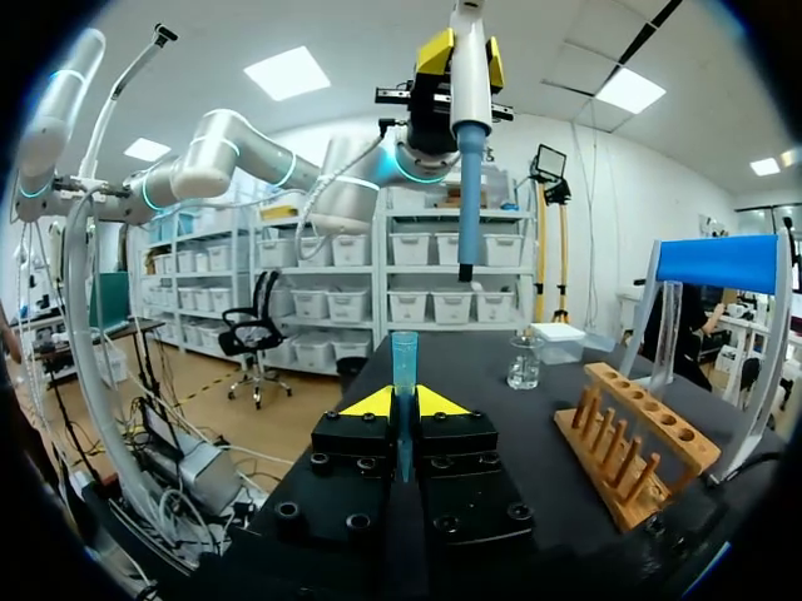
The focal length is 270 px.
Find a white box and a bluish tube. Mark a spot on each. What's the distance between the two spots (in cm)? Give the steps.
White box: at (503, 244), depth ~ 180.2 cm
Bluish tube: at (471, 134), depth ~ 12.2 cm
Difference in the image plane ~ 71.4 cm
Depth difference = 180.2 - 12.2 = 168.0 cm
Straight-line distance = sqrt(difference in the image plane**2 + depth difference**2) = sqrt(71.4**2 + 168.0**2) = 182.5 cm
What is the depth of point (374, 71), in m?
1.677
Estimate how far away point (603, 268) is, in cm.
217.7
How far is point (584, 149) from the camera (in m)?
2.082
